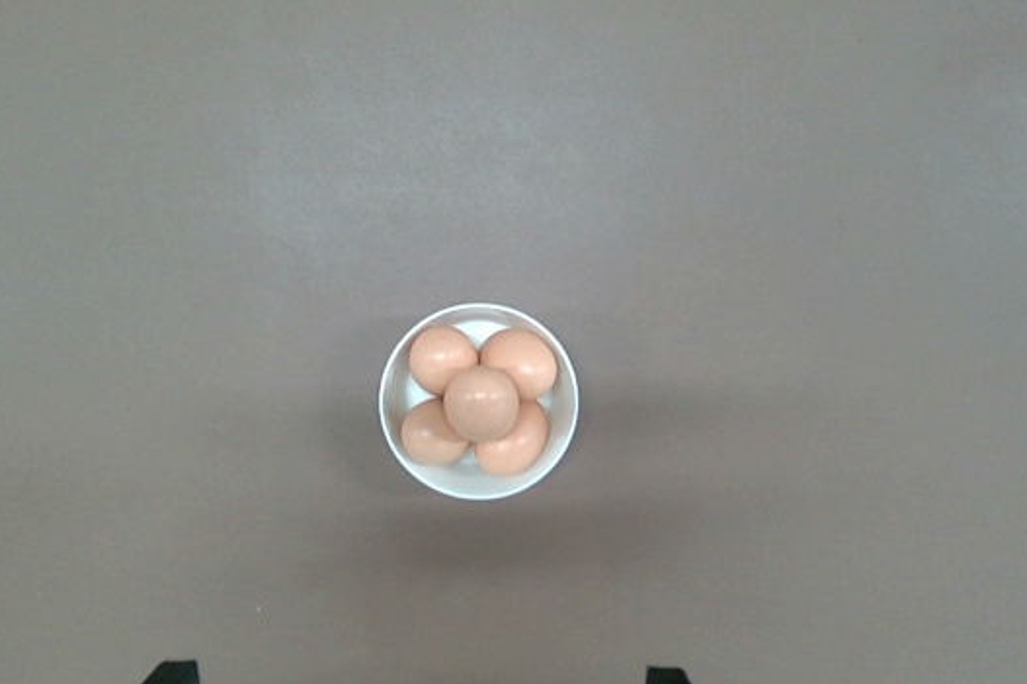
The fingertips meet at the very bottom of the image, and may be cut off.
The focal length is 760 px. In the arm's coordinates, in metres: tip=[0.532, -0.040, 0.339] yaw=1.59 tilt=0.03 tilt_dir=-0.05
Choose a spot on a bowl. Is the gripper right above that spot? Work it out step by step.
Bowl: at (395, 405)
Where the gripper would land: (457, 435)
Error right in the picture ≈ -0.039 m
Error up in the picture ≈ 0.015 m
Picture right, in the arm's axes = (cos(yaw), sin(yaw)) = (cos(1.59), sin(1.59)) = (-0.019, 1.000)
Picture up, in the arm's axes = (-sin(yaw), cos(yaw)) = (-1.000, -0.019)
Move = error right × picture right + error up × picture up = -0.039 × (-0.019, 1.000) + 0.015 × (-1.000, -0.019) = (-0.014, -0.039) m
Goal = tip + move = (0.532, -0.040) + (-0.014, -0.039) = (0.518, -0.079) m
Distance to move = √((-0.014)² + (-0.039)²) = 0.041 m
Lined up (within 0.02 m)? 0.041 ≥ 0.02, so no
